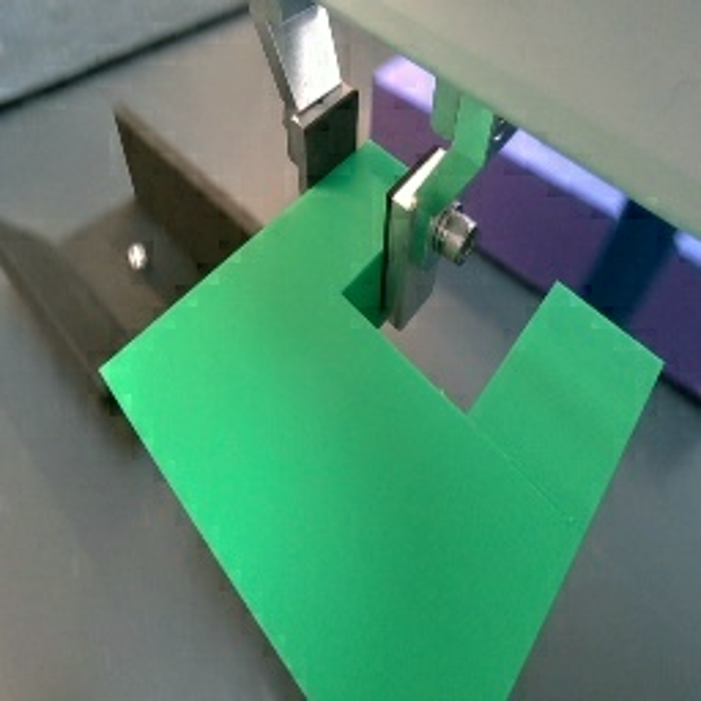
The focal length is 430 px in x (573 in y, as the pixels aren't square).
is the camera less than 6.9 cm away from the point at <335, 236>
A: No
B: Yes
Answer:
A
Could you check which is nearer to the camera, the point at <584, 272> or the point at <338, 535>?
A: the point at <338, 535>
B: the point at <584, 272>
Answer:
A
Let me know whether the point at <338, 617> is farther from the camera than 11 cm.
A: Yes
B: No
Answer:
B
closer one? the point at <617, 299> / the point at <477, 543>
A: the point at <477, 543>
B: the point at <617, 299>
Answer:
A
